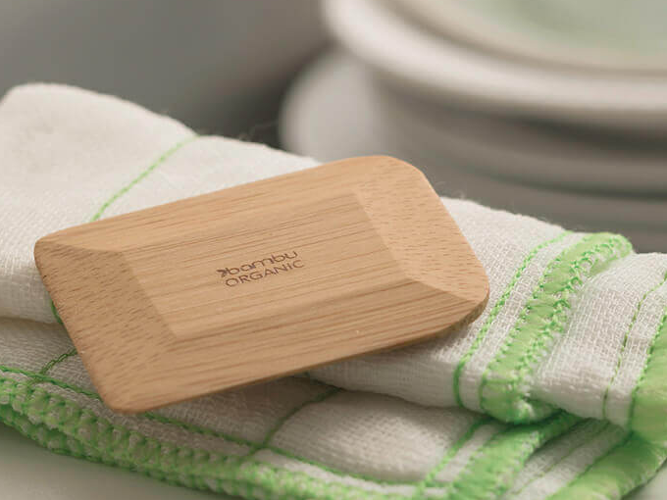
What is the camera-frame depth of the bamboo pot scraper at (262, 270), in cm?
70.0
